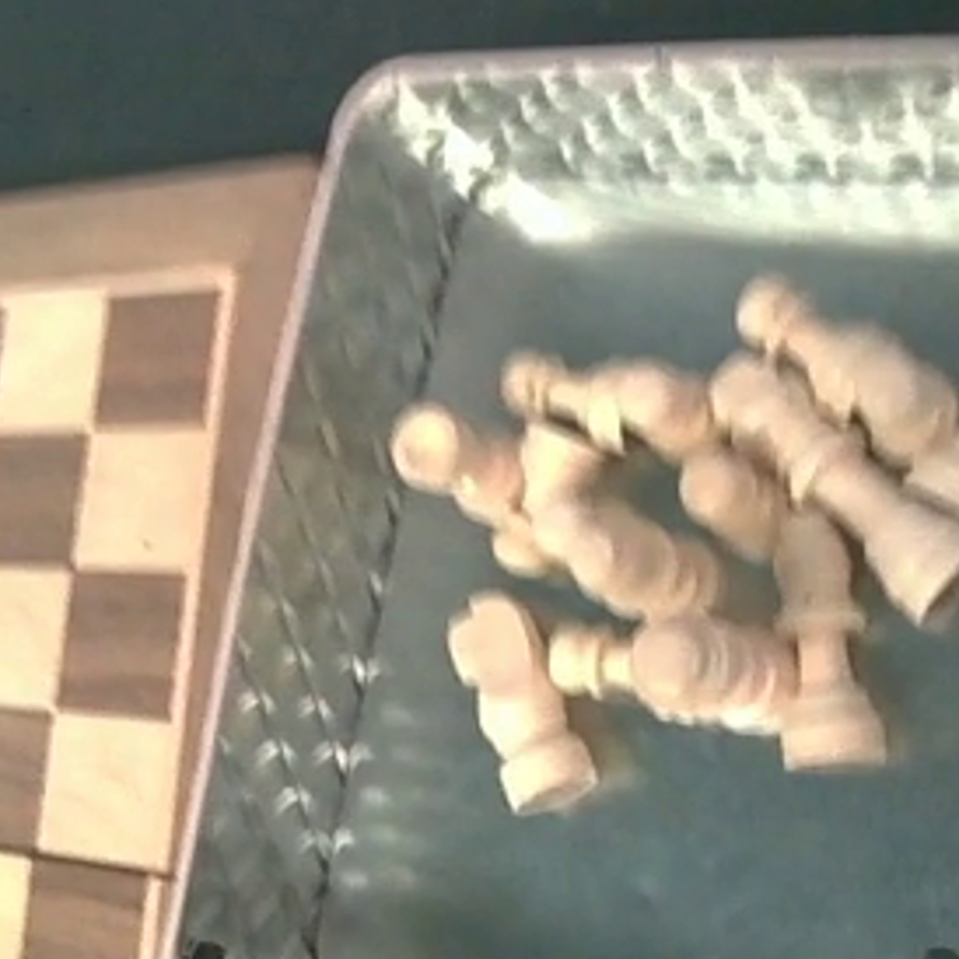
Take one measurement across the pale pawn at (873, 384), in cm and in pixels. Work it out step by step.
Real size ≈ 4.3 cm
Opposite edges: (749, 285), (943, 440)
Size in the image = √((943 − 749)² + (440 − 285)²) = 248 px
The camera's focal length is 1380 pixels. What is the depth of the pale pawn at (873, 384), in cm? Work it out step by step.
Distance from the camera = focal length × real size ÷ size in the image = 1380 × 4.3 ÷ 248 = 23.9 cm
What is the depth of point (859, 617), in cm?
22.4
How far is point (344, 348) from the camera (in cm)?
25.2
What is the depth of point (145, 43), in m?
0.333
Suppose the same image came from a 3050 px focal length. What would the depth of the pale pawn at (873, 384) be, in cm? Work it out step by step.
Distance from the camera = focal length × real size ÷ size in the image = 3050 × 4.3 ÷ 248 = 52.9 cm
